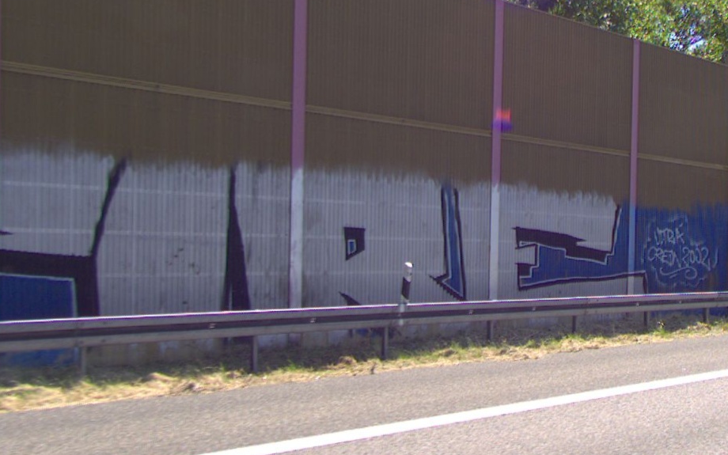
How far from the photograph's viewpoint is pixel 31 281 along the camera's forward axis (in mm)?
10340

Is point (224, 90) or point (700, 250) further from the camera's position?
point (700, 250)

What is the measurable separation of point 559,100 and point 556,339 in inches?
189

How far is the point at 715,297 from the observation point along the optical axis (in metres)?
15.1

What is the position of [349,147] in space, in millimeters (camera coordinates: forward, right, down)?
(12663, -199, -1220)

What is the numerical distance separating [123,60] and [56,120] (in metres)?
1.15

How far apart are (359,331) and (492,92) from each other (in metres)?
4.87

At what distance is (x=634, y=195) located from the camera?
53.6 ft

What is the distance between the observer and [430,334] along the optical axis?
13498 millimetres

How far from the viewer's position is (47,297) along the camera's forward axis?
34.2 ft

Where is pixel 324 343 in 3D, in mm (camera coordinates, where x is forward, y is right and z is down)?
(12410, -570, 1739)

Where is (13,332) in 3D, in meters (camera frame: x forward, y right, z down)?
(8.55, -3.49, 1.03)

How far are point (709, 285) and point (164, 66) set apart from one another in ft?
43.4

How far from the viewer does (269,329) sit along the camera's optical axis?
9.94 metres

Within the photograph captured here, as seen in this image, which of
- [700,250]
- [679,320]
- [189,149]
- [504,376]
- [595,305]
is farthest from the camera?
[700,250]

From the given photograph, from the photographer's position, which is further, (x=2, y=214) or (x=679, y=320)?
(x=679, y=320)

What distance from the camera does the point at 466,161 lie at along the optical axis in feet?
45.6

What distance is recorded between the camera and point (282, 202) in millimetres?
12055

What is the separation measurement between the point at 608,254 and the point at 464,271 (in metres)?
3.84

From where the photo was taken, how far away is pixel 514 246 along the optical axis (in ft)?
47.7

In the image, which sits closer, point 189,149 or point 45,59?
point 45,59

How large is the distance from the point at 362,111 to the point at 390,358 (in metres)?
3.95

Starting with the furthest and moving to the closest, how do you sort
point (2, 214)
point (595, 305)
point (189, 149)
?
point (595, 305) > point (189, 149) > point (2, 214)
